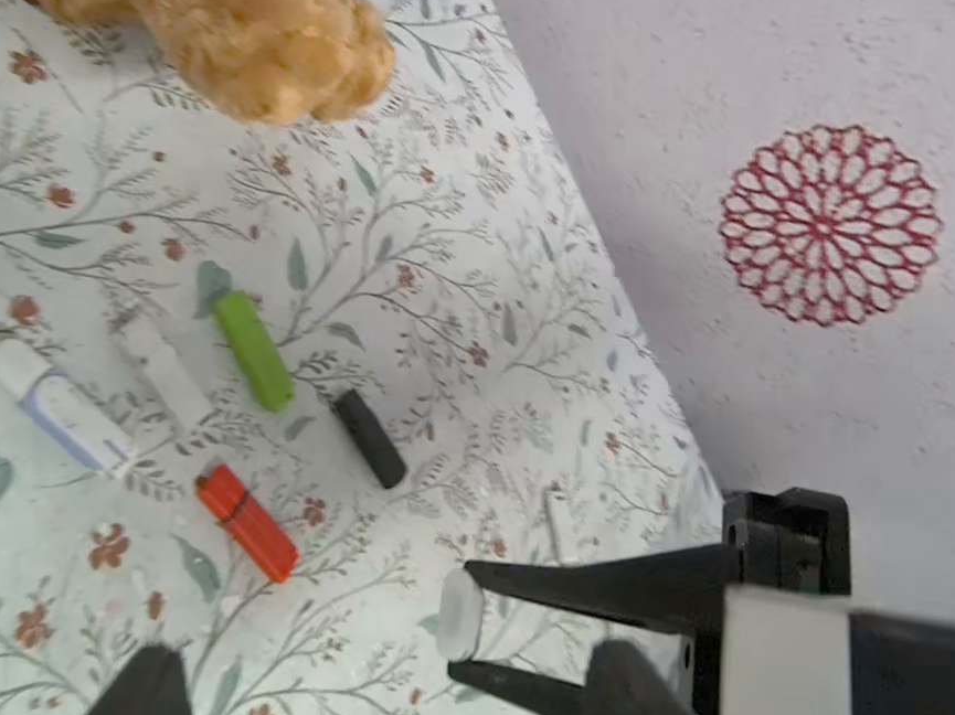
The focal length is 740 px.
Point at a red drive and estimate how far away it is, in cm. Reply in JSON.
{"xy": [239, 513], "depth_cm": 33.6}
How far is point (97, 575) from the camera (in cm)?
29.2
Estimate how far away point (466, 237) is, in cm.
56.1
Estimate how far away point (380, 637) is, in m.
0.38
